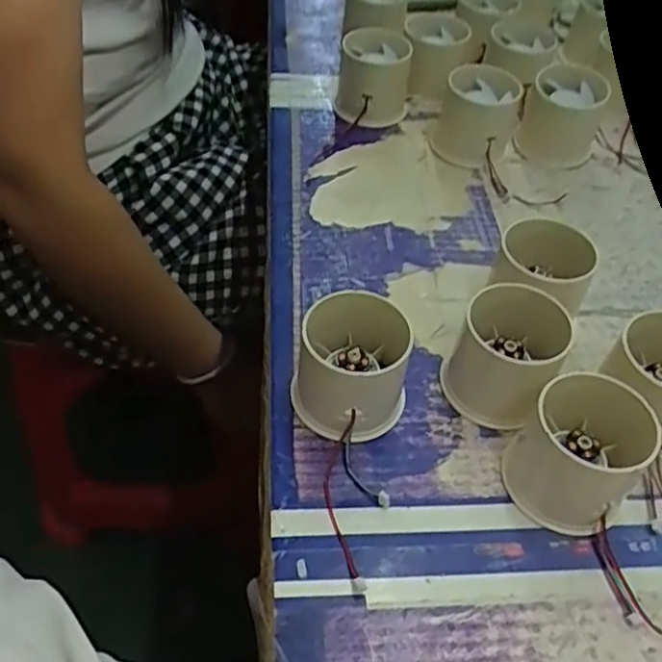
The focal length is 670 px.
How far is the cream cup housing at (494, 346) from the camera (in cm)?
33.6
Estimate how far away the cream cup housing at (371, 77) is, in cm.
50.1
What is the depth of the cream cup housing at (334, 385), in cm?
32.0
